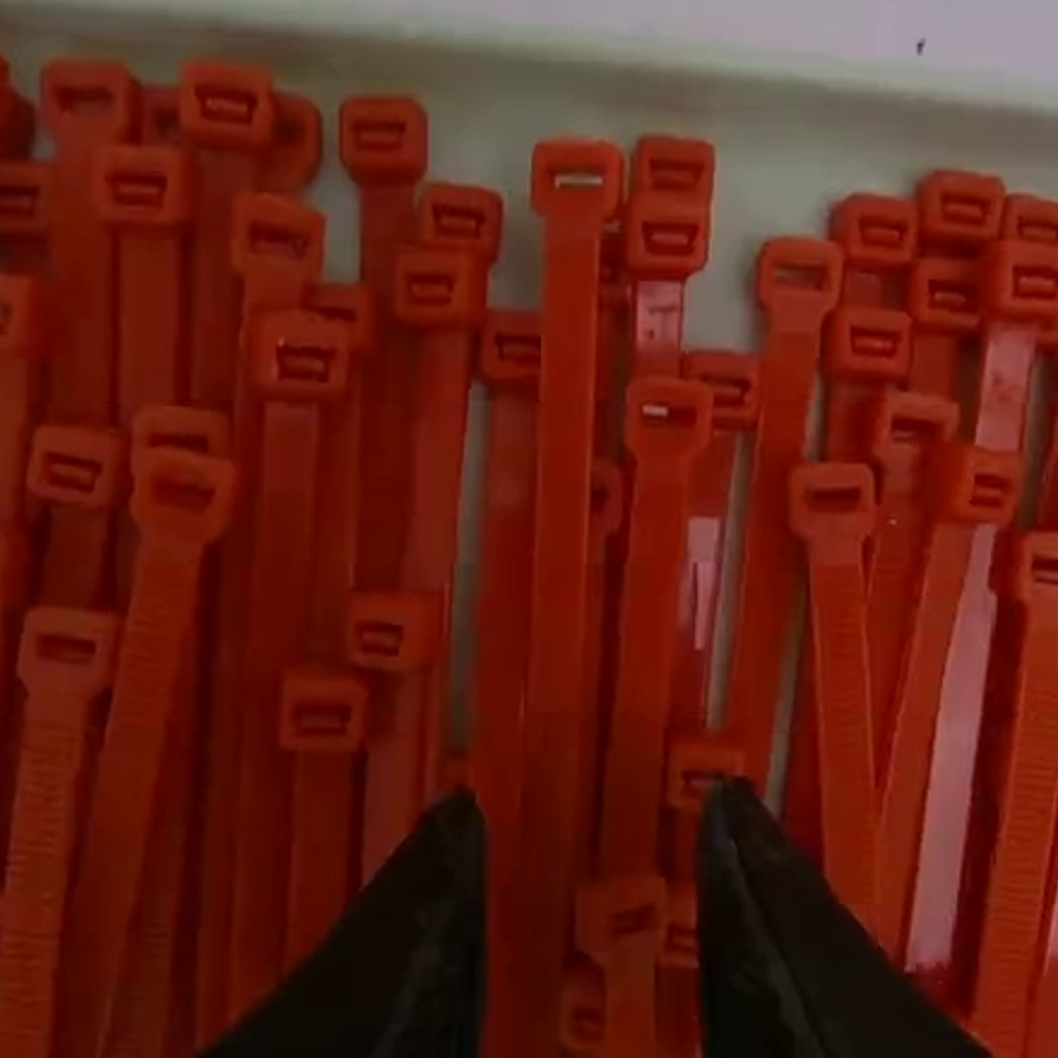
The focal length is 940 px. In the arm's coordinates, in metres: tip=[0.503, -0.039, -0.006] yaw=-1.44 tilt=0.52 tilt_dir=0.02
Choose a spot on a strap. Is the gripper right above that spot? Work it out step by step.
Strap: at (1054, 571)
Going straight down, the gripper lands at: (590, 807)
Error right in the picture ≈ 0.054 m
Error up in the picture ≈ 0.025 m
Picture right, in the arm's axes = (cos(yaw), sin(yaw)) = (cos(-1.44), sin(-1.44)) = (0.130, -0.991)
Picture up, in the arm's axes = (-sin(yaw), cos(yaw)) = (0.991, 0.130)
Move = error right · picture right + error up · picture up = 0.054 · (0.130, -0.991) + 0.025 · (0.991, 0.130) = (0.032, -0.050) m
Target = tip + move = (0.503, -0.039) + (0.032, -0.050) = (0.535, -0.089) m
Length of the move = √(0.032² + (-0.050)²) = 0.059 m
Lined up (within 0.02 m)? 0.059 ≥ 0.02, so no
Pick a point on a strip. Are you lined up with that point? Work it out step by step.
Strip: at (797, 277)
Going straight down, the gripper lands at: (590, 807)
Error right in the picture ≈ 0.025 m
Error up in the picture ≈ 0.059 m
Picture right, in the arm's axes = (cos(yaw), sin(yaw)) = (cos(-1.44), sin(-1.44)) = (0.130, -0.991)
Picture up, in the arm's axes = (-sin(yaw), cos(yaw)) = (0.991, 0.130)
Move = error right · picture right + error up · picture up = 0.025 · (0.130, -0.991) + 0.059 · (0.991, 0.130) = (0.062, -0.017) m
Target = tip + move = (0.503, -0.039) + (0.062, -0.017) = (0.565, -0.056) m
Length of the move = √(0.062² + (-0.017)²) = 0.064 m
Lined up (within 0.02 m)? 0.064 ≥ 0.02, so no
